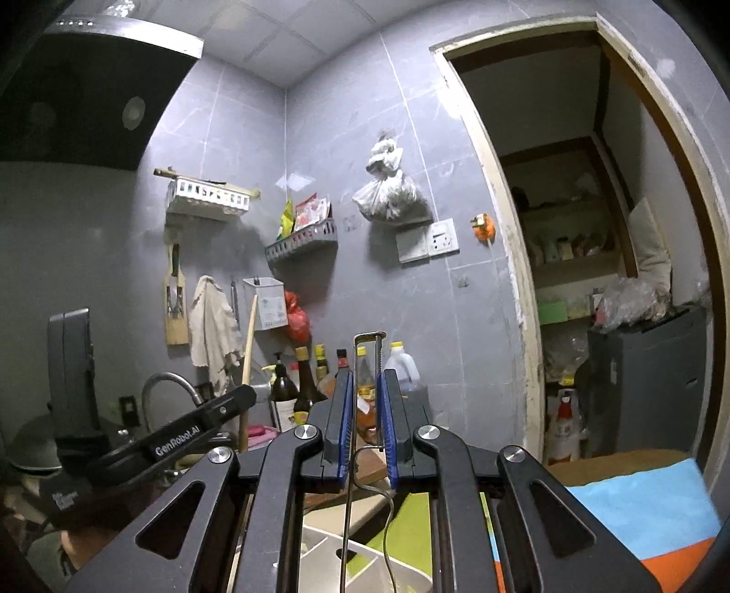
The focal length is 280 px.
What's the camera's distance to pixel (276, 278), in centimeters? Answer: 97.0 centimeters
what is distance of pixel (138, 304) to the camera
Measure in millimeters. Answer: 562 millimeters
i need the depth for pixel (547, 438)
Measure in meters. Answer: 1.264 meters
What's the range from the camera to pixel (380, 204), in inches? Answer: 27.5 inches
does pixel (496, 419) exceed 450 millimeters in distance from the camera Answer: yes
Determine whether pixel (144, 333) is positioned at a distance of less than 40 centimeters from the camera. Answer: no
